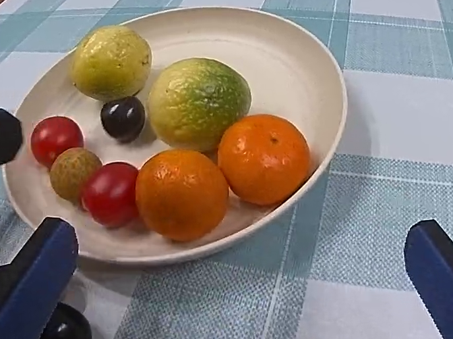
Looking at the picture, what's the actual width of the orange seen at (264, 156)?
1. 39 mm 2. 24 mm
1
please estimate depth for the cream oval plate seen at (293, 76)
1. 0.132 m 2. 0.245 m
2
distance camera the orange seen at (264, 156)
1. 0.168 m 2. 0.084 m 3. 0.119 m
1
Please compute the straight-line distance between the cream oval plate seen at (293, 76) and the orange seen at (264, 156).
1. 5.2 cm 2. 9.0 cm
2
